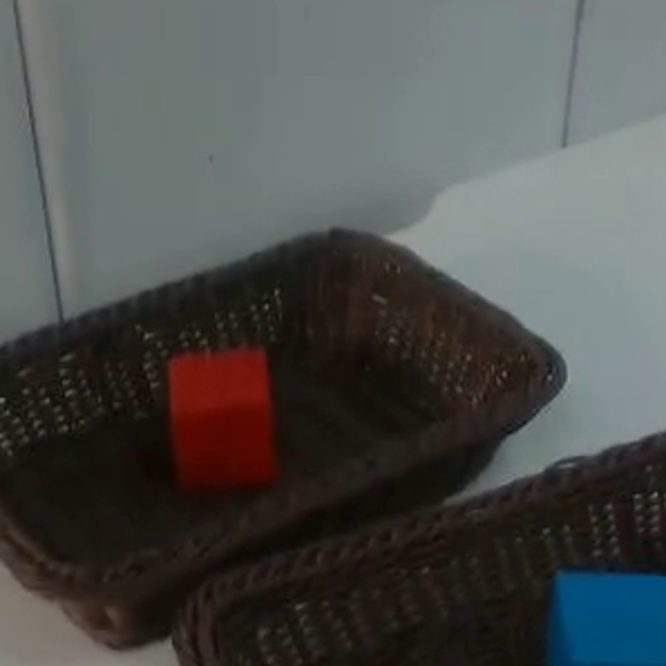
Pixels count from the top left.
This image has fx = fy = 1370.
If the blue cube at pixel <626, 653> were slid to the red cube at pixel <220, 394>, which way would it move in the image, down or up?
up
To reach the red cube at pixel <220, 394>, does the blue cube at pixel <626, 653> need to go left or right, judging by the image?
left
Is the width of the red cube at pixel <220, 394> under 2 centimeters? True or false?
false
